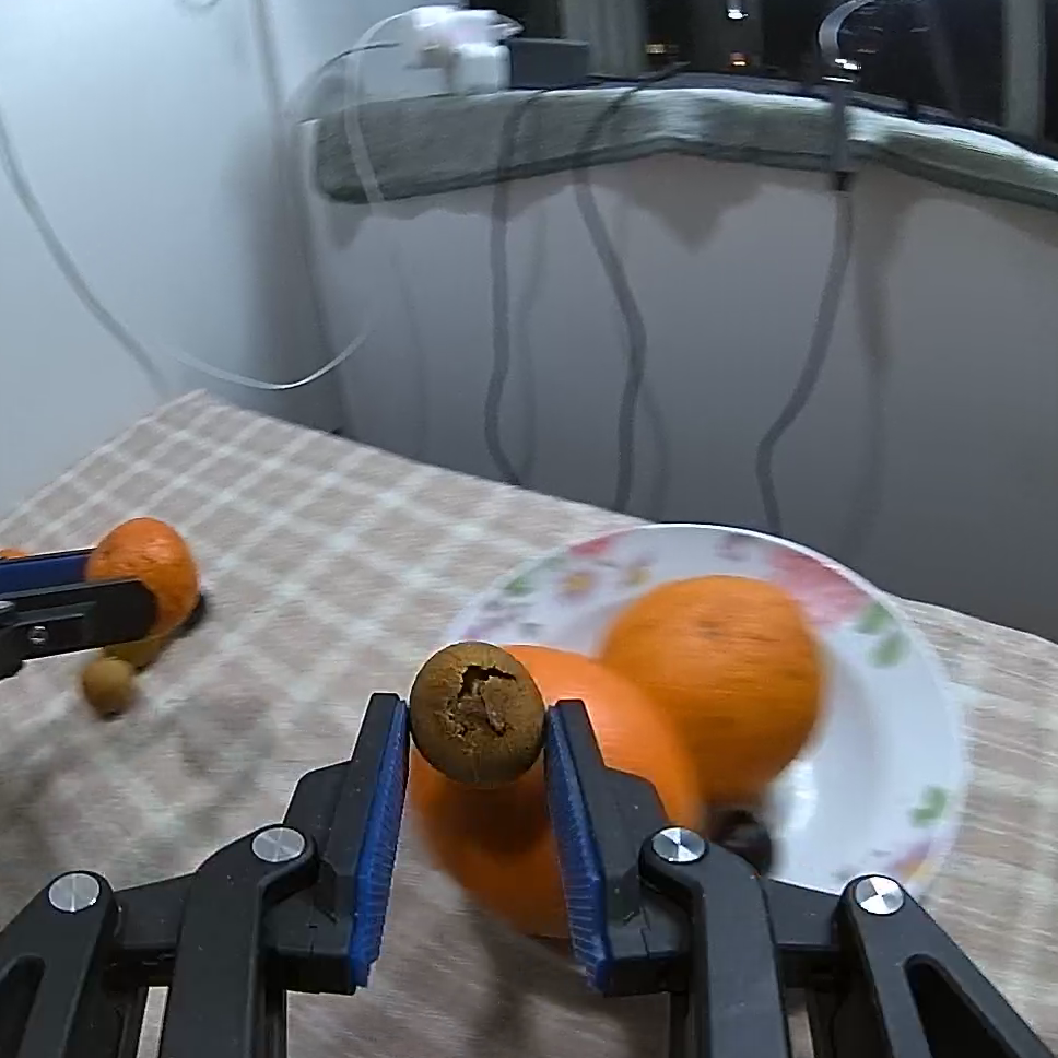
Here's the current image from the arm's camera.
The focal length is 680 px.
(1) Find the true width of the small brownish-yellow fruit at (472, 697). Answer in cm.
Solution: 2.3 cm
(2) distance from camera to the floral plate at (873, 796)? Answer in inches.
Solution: 6.8 in
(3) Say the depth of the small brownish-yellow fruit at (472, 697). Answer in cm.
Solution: 11.4 cm
